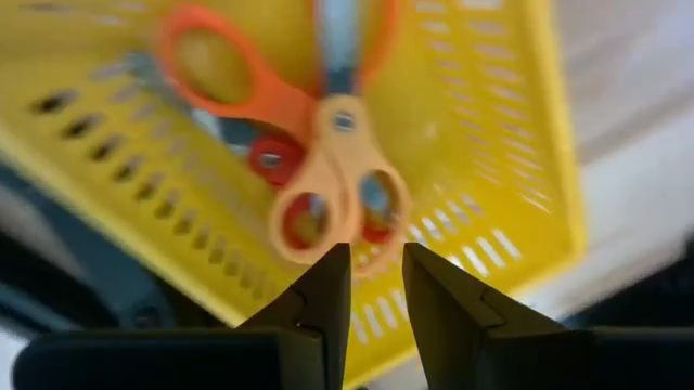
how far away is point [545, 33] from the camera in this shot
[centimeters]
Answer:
Somewhere near 8.4 centimeters.
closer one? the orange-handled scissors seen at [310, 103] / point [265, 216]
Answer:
The orange-handled scissors seen at [310, 103], I think.
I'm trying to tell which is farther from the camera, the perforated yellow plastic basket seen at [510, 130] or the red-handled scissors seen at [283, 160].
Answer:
It's the red-handled scissors.
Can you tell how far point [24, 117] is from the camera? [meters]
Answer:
It's 0.078 meters away.
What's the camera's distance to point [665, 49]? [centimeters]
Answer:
Somewhere near 16.0 centimeters.
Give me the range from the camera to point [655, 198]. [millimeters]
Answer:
Its depth is about 212 millimeters.
